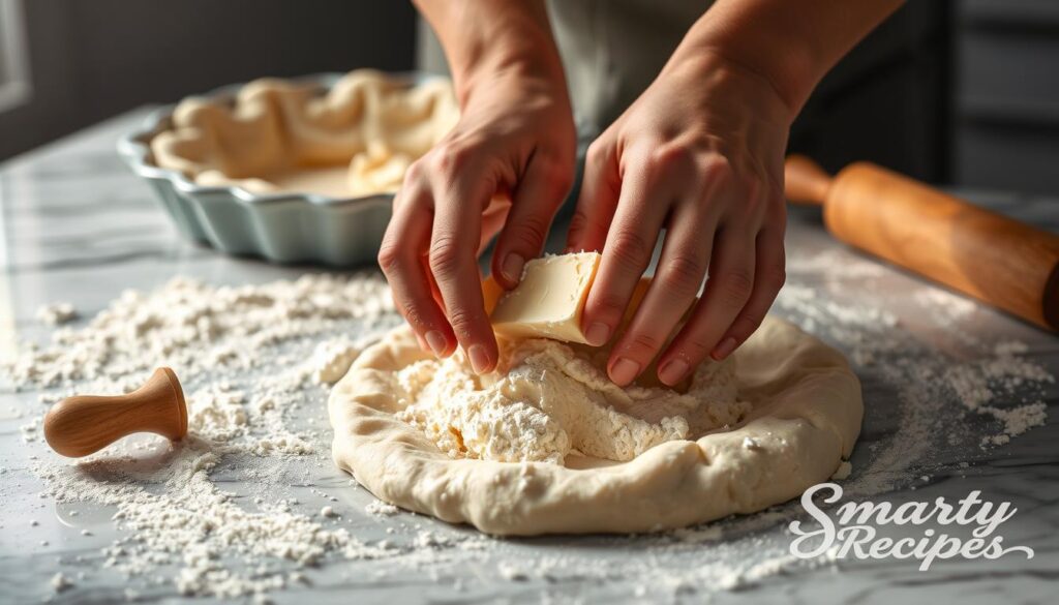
[INFO] the pale yellow butter aperture needed: 59 millimeters
[INFO] the small wooden tamper at pixel (118, 417) ↔ the metal pie dish at pixel (264, 210) distance: 249 millimeters
[INFO] nearest to cam (the raw dough mound at pixel (596, 486)|the metal pie dish): the raw dough mound
[INFO] length (the raw dough mound at pixel (596, 486)): 247 millimeters
